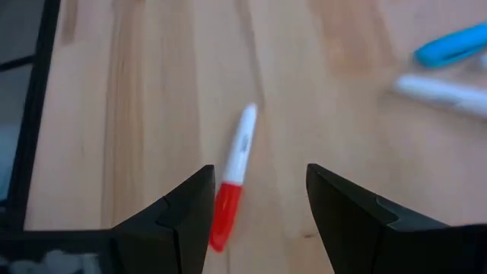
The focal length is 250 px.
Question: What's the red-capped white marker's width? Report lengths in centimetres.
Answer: I'd put it at 1.2 cm.

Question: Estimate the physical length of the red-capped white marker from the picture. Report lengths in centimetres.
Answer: 9.1 cm end to end.

